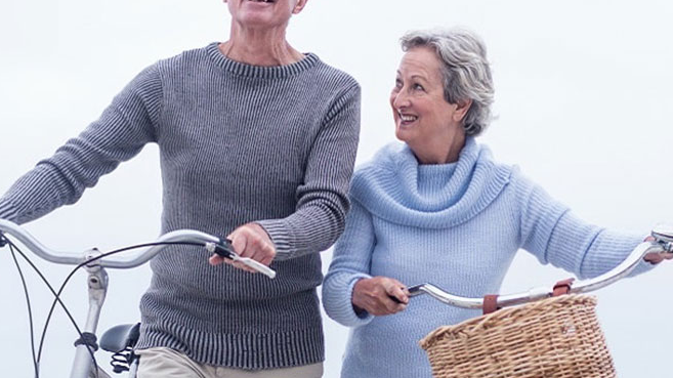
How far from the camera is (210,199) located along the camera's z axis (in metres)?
2.95

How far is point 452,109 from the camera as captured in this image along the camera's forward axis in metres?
3.18

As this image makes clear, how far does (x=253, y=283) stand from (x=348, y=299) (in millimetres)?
241

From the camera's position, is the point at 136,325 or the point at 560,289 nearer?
the point at 560,289

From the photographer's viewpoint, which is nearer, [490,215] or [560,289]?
[560,289]

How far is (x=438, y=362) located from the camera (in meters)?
2.59

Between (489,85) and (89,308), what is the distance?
4.03ft

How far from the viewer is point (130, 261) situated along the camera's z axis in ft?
8.14

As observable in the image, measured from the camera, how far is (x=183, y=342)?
9.67 ft

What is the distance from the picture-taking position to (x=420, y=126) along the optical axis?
10.4 feet

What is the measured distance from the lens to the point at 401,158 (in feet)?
10.6

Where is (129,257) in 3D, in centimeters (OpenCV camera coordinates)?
(-43, 14, 249)

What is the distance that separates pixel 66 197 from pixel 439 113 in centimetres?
99

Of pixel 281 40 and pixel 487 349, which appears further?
pixel 281 40

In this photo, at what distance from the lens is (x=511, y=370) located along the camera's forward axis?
8.24 ft

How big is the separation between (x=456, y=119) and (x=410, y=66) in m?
0.19

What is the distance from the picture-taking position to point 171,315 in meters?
2.98

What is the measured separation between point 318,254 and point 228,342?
0.35m

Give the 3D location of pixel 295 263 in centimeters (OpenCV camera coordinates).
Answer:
(-10, 19, 300)

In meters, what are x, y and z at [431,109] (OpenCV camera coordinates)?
(0.25, -0.21, 3.15)

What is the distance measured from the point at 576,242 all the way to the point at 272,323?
0.81 metres
